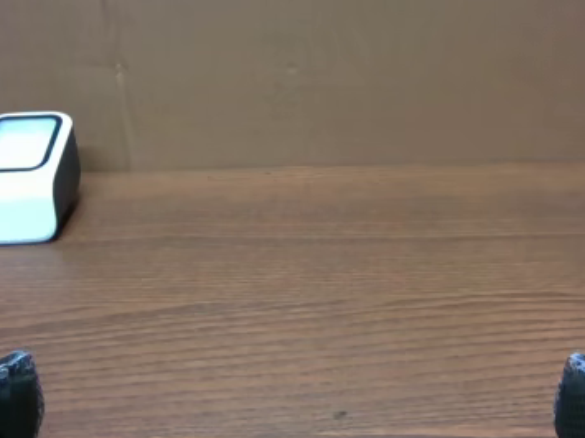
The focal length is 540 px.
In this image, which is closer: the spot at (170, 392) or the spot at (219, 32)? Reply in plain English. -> Looks like the spot at (170, 392).
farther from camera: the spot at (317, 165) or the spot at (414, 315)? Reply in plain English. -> The spot at (317, 165) is the more distant one.
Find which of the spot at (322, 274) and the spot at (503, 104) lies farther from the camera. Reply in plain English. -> The spot at (503, 104), it's more distant.
